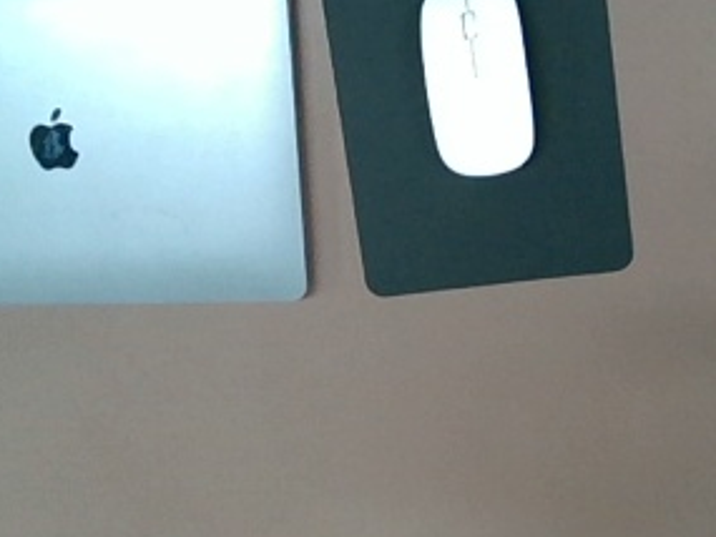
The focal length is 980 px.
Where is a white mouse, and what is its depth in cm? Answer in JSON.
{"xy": [473, 43], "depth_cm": 55.5}
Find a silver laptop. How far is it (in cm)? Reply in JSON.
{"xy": [54, 126], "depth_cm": 58.8}
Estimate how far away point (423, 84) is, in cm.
57.4
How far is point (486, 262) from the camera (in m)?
0.593
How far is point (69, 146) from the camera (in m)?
0.590
